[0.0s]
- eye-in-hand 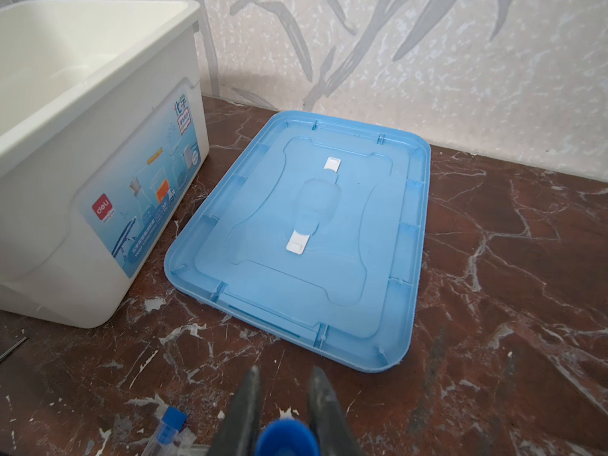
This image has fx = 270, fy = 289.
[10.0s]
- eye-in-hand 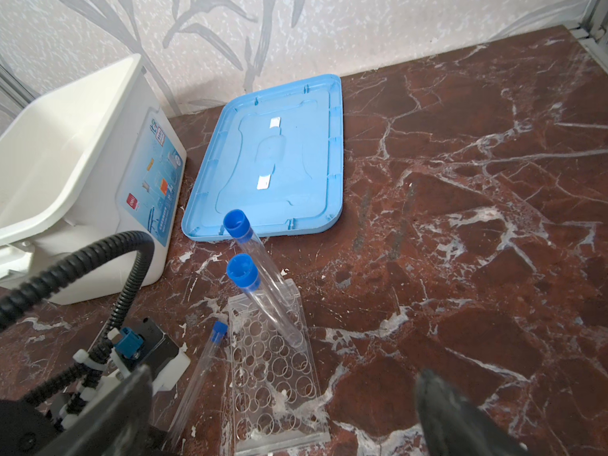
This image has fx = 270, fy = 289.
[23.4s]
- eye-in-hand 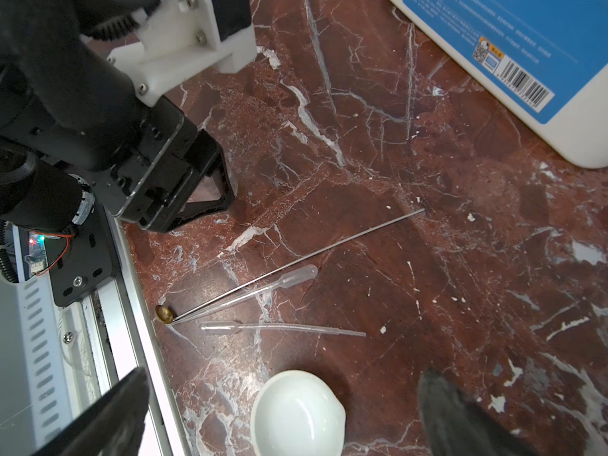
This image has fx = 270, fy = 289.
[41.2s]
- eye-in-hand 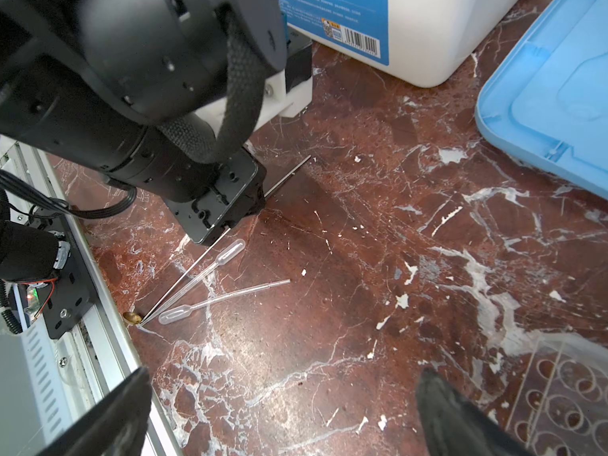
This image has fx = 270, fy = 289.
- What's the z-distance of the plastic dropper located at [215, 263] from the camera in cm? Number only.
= 26.9
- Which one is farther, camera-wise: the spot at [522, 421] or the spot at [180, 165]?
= spot at [522, 421]
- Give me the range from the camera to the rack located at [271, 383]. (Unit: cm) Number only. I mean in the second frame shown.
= 26.9
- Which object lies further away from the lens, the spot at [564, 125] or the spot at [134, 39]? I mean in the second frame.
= spot at [134, 39]
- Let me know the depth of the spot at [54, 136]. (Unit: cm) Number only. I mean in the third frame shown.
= 11.7
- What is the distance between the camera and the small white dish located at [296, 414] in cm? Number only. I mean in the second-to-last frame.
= 20.1
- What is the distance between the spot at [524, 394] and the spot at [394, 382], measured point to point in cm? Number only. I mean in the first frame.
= 10.0
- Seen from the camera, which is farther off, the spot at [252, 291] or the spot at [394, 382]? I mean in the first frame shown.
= spot at [252, 291]
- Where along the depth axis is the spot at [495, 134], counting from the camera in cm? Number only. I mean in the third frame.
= 25.9
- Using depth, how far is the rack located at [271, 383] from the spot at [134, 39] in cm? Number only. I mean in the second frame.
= 67.6
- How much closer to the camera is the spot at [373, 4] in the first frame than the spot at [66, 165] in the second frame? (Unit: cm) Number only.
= 6.8
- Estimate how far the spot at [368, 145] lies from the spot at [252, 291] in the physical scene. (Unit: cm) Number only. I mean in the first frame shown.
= 27.8
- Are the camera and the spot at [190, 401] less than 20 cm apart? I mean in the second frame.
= No
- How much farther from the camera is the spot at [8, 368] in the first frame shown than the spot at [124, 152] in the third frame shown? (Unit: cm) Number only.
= 6.9
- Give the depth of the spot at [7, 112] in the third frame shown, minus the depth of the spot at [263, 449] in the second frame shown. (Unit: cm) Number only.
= -14.1
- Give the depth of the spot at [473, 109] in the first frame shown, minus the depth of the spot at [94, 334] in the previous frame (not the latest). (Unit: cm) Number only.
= 18.1
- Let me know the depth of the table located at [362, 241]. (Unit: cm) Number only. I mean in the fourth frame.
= 24.2
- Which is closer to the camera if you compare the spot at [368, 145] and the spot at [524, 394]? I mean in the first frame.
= spot at [524, 394]
